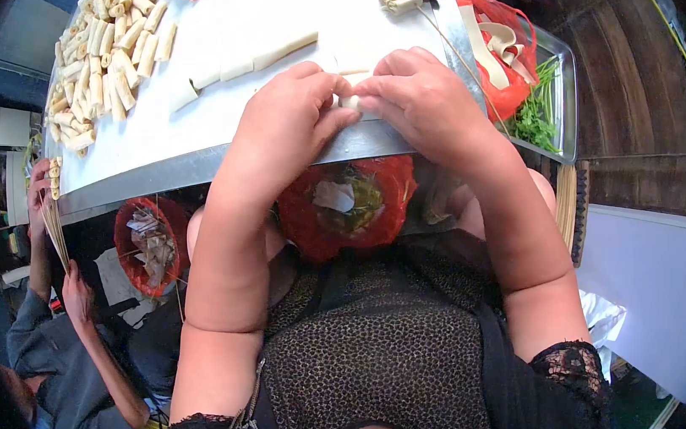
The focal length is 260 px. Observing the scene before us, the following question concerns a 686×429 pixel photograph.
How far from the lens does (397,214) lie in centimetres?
51.9

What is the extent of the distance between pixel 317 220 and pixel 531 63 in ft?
1.970

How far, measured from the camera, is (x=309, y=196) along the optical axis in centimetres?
53.9

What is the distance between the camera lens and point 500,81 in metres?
0.395

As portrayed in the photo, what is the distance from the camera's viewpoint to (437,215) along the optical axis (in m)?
0.679

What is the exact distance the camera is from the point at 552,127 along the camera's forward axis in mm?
443

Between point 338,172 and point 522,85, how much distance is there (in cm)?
46.5

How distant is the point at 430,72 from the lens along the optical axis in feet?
0.587

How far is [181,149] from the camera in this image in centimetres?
25.4

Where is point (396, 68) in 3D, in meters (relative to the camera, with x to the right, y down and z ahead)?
(0.046, -0.125, 0.195)

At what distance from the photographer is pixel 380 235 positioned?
0.535 meters

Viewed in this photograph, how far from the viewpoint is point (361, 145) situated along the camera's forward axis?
255 mm

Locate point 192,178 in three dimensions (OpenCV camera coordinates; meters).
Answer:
(-0.174, -0.038, 0.262)

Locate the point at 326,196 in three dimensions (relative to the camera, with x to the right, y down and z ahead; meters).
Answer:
(-0.035, -0.038, 0.544)
